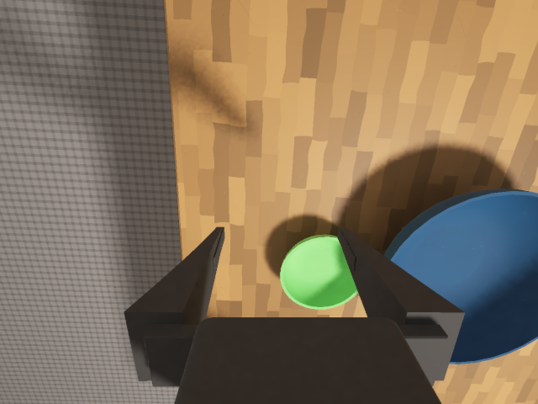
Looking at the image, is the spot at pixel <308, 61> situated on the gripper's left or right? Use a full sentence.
Relative to my fingers, the spot at pixel <308, 61> is on my right.
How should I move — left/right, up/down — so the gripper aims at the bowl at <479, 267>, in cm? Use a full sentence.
Depth aside, aligning with the bowl at <479, 267> needs a move of 22.3 cm to the right and 9.4 cm down.
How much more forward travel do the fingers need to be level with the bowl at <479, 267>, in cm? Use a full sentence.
The axial distance from the jaws to the bowl at <479, 267> is 10.1 cm.
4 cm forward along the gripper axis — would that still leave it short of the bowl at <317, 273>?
Yes.
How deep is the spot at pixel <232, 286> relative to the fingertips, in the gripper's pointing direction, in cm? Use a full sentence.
Ignoring sideways offset, the spot at pixel <232, 286> is ahead of the fingertips along the approach axis by 10.4 cm.
